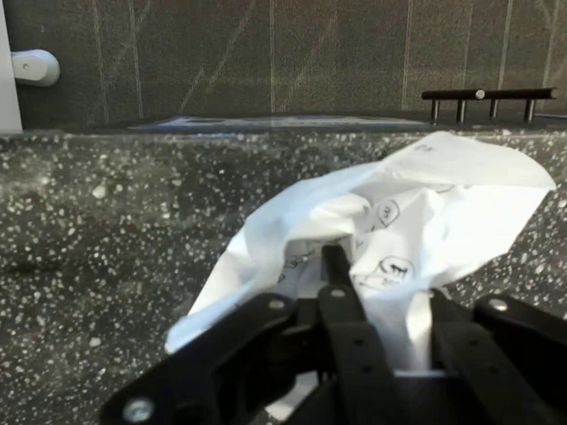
Input: how far away is the point at 21,362 from the point at 231,235
A. 0.12 m
B. 0.04 m
C. 0.07 m
Output: A.
Input: i need the depth for the point at 359,107
A. 1.86 m
B. 1.02 m
C. 3.41 m
Output: B.
Input: Now find how far the point at 359,107 is from the point at 67,249.
A. 0.53 m
B. 0.91 m
C. 0.31 m
D. 0.18 m
Output: B.
Input: Find the depth of the point at 133,56.
A. 0.50 m
B. 0.97 m
Output: B.
Input: Which lies at a shorter distance from the camera: the point at 355,190 or the point at 67,249?
A. the point at 355,190
B. the point at 67,249
Output: A.
Input: Compute the depth of the point at 231,235 in camera coordinates.
A. 0.58 m
B. 0.20 m
C. 0.34 m
D. 0.99 m
Output: B.
Input: Work out how far the point at 21,362 is from the camera's viewpoint.
A. 0.65 m
B. 0.12 m
C. 0.21 m
D. 0.37 m
Output: C.
